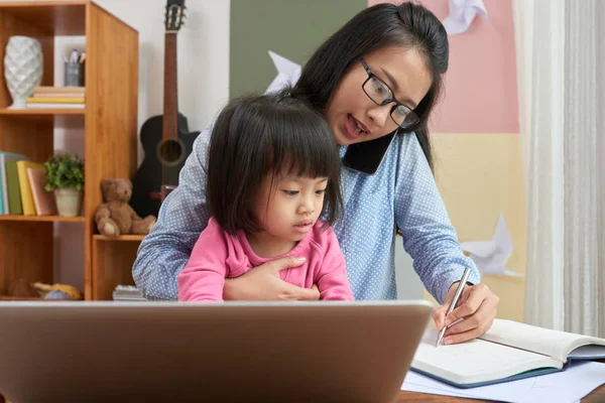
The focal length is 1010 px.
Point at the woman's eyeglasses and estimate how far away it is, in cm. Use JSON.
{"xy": [387, 98], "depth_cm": 160.3}
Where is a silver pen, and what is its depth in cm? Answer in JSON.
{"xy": [454, 302], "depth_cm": 144.8}
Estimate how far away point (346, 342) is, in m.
0.99
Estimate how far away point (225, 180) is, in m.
1.45
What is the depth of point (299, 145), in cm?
142.1
